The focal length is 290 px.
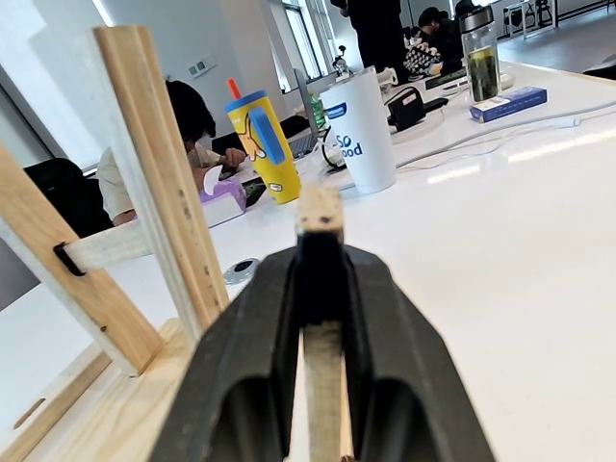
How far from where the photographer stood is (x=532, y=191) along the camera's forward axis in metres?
0.308

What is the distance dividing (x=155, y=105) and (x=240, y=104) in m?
0.407

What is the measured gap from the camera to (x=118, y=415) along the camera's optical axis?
22.2cm

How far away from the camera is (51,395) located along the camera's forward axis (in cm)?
29.0

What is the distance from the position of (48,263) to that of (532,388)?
330 millimetres

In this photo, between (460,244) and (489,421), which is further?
(460,244)

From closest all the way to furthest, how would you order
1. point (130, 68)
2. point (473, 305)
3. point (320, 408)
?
point (320, 408)
point (130, 68)
point (473, 305)

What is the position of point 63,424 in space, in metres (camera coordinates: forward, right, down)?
(0.272, -0.235, 0.170)

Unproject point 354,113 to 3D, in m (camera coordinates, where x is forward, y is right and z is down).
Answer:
(0.410, 0.060, -0.186)

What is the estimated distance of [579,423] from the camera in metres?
0.133

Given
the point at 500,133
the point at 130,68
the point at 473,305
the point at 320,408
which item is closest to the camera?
the point at 320,408

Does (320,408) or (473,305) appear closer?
(320,408)

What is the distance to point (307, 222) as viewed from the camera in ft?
0.247

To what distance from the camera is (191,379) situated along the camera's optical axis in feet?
0.186

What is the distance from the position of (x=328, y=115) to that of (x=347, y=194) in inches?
5.32

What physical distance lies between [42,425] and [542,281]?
0.445m

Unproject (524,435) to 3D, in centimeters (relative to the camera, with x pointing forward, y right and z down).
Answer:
(13.8, 10.1, 9.1)

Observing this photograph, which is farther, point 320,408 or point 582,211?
point 582,211

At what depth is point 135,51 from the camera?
14.7 cm

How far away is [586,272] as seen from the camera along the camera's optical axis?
200mm

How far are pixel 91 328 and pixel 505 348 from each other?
303 mm

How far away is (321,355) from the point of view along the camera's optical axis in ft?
0.289

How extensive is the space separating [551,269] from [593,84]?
527 millimetres
